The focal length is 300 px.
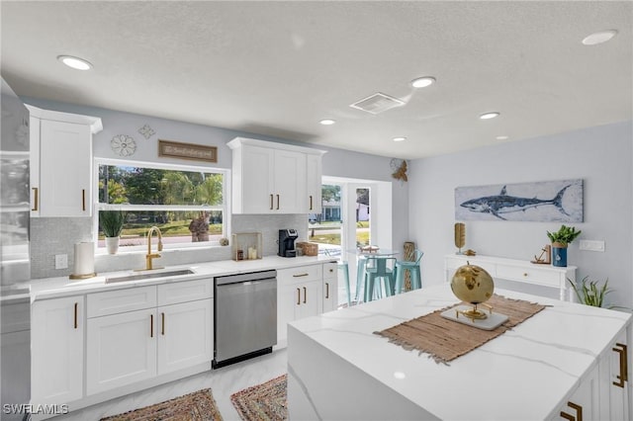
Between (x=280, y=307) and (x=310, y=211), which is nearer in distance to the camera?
(x=280, y=307)

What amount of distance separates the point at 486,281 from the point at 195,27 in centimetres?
192

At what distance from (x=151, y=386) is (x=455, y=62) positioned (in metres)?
3.39

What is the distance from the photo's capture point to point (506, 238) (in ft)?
13.8

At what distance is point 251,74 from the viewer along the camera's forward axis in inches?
83.6

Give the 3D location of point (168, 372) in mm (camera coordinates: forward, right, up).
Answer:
(2592, -1263, -1381)

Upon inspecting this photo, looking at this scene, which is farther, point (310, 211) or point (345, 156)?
point (345, 156)

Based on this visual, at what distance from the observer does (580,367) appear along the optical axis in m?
1.06

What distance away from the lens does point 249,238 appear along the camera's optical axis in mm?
3646

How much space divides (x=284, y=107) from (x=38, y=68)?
1.73 meters

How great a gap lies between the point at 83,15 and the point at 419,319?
2.24 meters

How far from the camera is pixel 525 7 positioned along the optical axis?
141 cm

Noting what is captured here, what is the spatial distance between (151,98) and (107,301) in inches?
66.0

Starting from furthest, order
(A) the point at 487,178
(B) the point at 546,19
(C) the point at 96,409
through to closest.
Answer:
(A) the point at 487,178, (C) the point at 96,409, (B) the point at 546,19

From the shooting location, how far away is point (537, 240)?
391 cm

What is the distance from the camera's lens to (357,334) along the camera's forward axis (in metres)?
1.37

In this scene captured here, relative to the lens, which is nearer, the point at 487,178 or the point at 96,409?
the point at 96,409

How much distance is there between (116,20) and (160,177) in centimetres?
191

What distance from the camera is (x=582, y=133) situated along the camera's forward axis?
3.54 meters

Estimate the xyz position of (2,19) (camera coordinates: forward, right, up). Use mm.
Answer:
(1492, -1544, 941)

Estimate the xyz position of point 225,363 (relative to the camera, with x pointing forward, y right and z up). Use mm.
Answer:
(2918, -880, -1470)

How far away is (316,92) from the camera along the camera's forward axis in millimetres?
2428

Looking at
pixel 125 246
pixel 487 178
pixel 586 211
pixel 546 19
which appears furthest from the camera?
pixel 487 178
